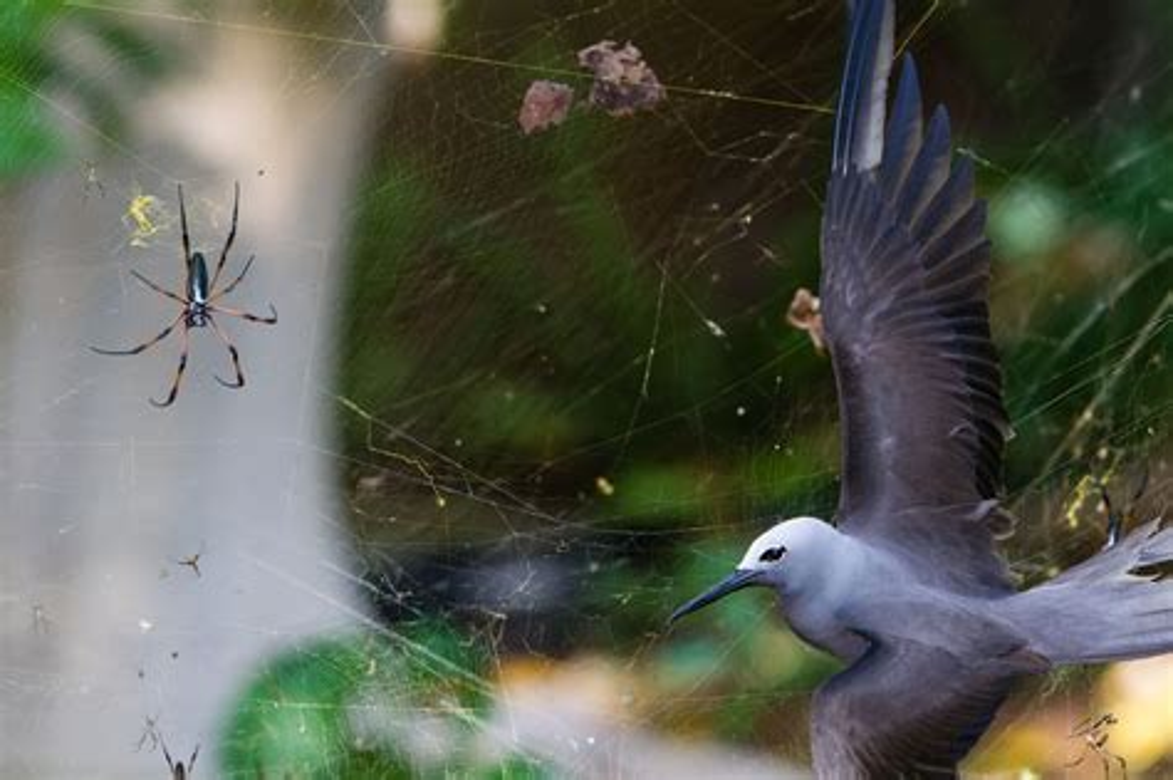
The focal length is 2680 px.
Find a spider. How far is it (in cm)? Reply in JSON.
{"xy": [199, 303], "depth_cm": 104.4}
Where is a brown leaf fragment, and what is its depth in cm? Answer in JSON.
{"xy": [619, 78], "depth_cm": 105.8}
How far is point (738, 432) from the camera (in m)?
1.058
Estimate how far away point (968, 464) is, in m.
1.003
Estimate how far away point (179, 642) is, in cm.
105.0
